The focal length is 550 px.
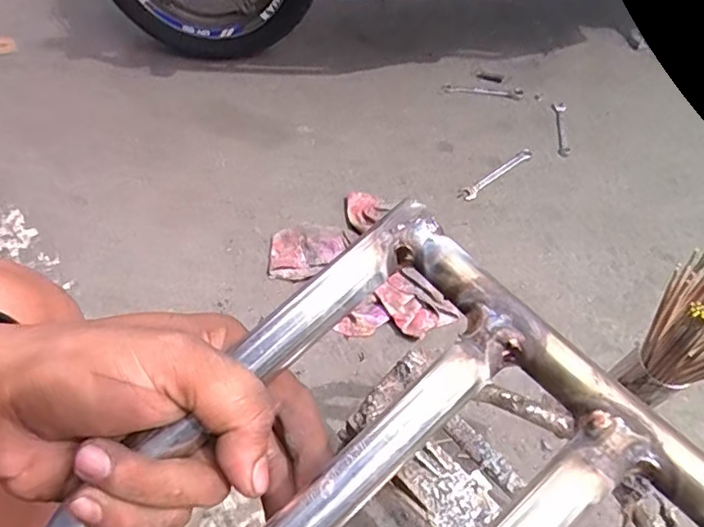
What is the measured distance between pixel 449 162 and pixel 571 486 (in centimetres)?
99.8

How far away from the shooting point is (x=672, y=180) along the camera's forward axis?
45.08 inches

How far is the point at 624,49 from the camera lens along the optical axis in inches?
55.60

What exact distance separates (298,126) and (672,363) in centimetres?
89.1

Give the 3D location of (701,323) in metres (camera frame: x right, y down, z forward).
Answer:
(0.249, 0.043, 0.389)

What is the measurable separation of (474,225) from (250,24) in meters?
0.68

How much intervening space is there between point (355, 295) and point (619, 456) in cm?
11.0

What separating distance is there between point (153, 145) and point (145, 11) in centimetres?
31.7

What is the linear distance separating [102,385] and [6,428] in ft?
0.16

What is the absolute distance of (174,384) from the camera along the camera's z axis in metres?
0.19

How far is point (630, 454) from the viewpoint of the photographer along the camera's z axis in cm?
17.5

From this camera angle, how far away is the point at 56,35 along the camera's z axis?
4.419 ft

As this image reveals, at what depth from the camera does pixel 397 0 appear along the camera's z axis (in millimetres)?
1337

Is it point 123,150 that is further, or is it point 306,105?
point 306,105

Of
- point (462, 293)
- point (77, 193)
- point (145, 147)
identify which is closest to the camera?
point (462, 293)

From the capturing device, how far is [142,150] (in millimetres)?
1096

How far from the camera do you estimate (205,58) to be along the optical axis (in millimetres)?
1239

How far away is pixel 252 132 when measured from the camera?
113.7 cm

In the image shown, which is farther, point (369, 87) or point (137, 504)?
point (369, 87)

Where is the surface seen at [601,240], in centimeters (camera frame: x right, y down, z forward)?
(46.6, -4.2, 102.4)

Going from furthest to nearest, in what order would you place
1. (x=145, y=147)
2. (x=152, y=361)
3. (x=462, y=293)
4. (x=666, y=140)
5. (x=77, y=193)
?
1. (x=666, y=140)
2. (x=145, y=147)
3. (x=77, y=193)
4. (x=462, y=293)
5. (x=152, y=361)

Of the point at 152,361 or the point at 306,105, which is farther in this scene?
the point at 306,105

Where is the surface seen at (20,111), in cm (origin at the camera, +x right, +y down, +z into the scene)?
(-72.8, -33.4, 120.5)
